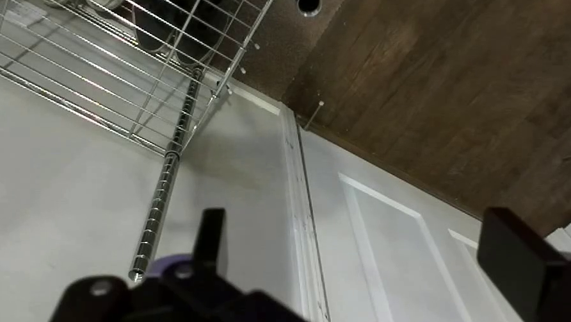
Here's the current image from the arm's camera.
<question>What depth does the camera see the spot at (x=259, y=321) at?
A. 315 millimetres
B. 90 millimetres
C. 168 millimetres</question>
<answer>B</answer>
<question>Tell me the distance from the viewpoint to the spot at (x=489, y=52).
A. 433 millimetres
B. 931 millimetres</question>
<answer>B</answer>
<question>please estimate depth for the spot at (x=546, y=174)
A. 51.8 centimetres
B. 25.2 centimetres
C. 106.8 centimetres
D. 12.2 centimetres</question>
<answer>C</answer>
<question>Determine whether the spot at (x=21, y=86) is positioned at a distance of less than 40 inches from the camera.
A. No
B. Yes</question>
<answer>B</answer>
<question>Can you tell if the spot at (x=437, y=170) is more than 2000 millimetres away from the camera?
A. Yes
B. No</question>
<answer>B</answer>
